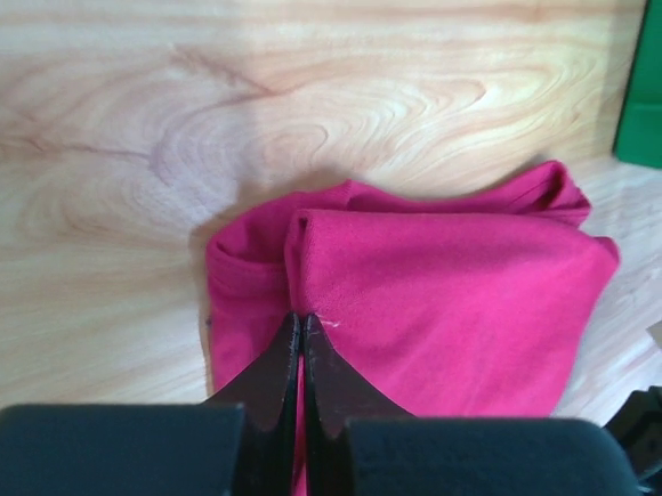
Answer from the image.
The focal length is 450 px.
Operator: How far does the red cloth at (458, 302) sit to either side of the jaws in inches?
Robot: 2.7 to the right
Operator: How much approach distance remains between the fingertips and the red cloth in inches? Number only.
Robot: 1.3
